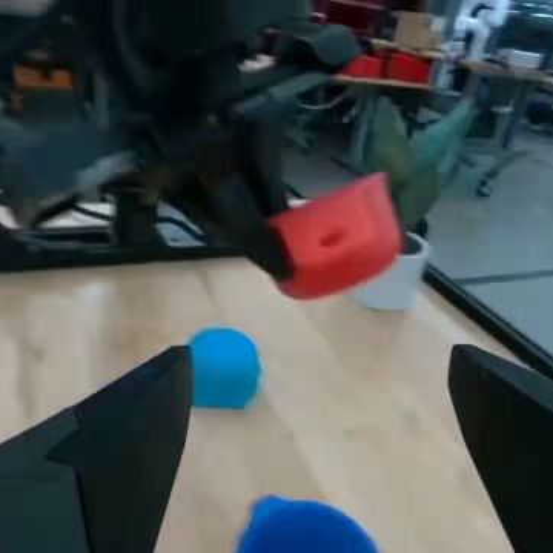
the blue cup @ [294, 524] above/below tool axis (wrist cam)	17.6 cm down
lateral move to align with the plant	12.9 cm to the right
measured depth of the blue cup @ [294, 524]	28.4 cm
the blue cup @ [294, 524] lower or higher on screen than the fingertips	lower
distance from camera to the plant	50.9 cm
